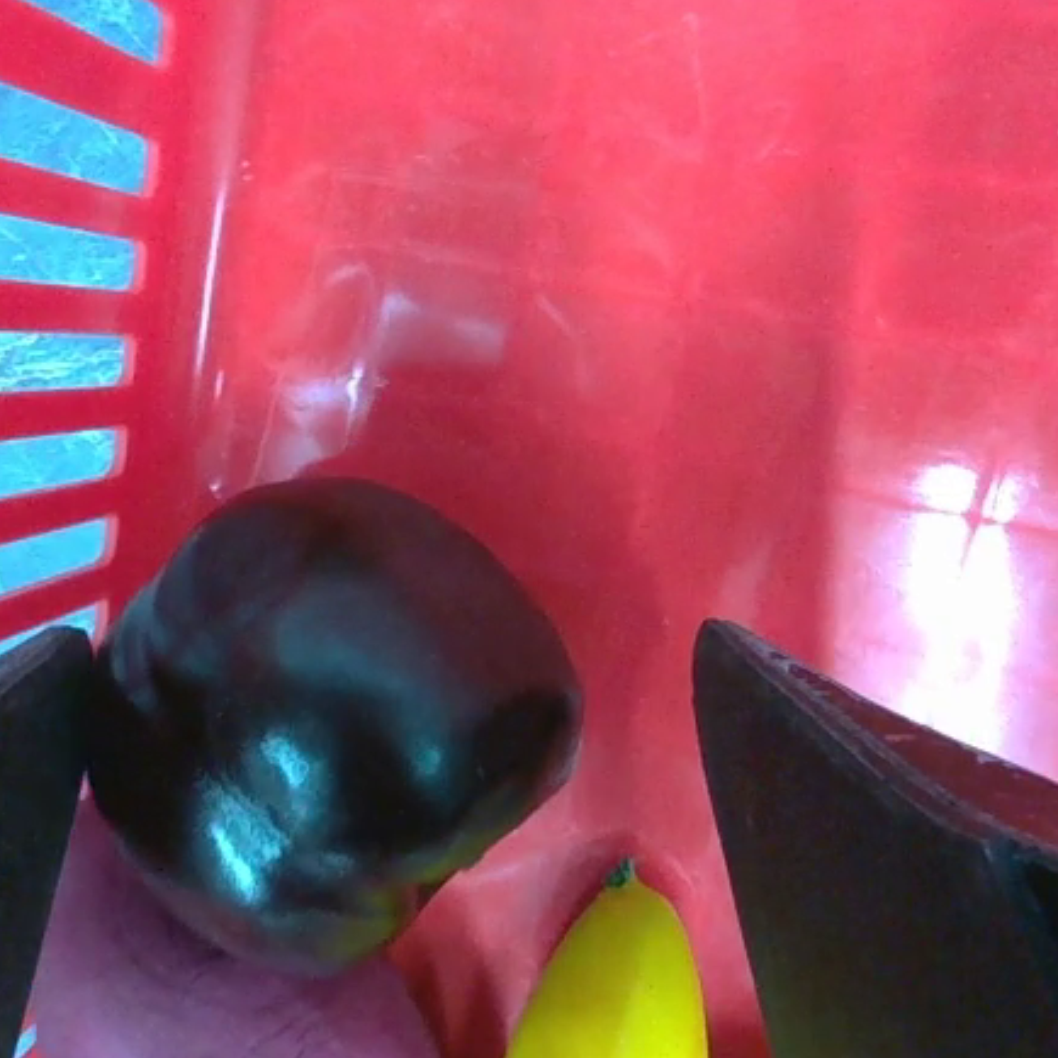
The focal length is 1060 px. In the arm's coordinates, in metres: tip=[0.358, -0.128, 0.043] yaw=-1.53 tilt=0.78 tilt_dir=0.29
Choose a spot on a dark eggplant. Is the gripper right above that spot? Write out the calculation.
Dark eggplant: pixel (331, 730)
Going straight down, the gripper lands at: (389, 652)
Gap right in the image: about 0.001 m
Gap up in the image: about -0.001 m
Image right, in the arm's axes = (cos(yaw), sin(yaw)) = (cos(-1.53), sin(-1.53)) = (0.041, -0.999)
Image up, in the arm's axes = (-sin(yaw), cos(yaw)) = (0.999, 0.041)
Move = gap right * image right + gap up * image up = 0.001 * (0.041, -0.999) + (-0.001) * (0.999, 0.041) = (-0.001, -0.001) m
Target = tip + move = (0.358, -0.128) + (-0.001, -0.001) = (0.357, -0.129) m
Length of the move = sqrt((-0.001)^2 + (-0.001)^2) = 0.001 m
Lined up (within 0.02 m)? 0.001 < 0.02, so yes
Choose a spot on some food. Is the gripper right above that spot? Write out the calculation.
Food: pixel (611, 1030)
Going straight down, the gripper lands at: (389, 652)
Gap right in the image: about 0.032 m
Gap up in the image: about -0.054 m
Image right, in the arm's axes = (cos(yaw), sin(yaw)) = (cos(-1.53), sin(-1.53)) = (0.041, -0.999)
Image up, in the arm's axes = (-sin(yaw), cos(yaw)) = (0.999, 0.041)
Move = gap right * image right + gap up * image up = 0.032 * (0.041, -0.999) + (-0.054) * (0.999, 0.041) = (-0.053, -0.034) m
Target = tip + move = (0.358, -0.128) + (-0.053, -0.034) = (0.305, -0.162) m
Length of the move = sqrt((-0.053)^2 + (-0.034)^2) = 0.063 m
Lined up (within 0.02 m)? 0.063 >= 0.02, so no
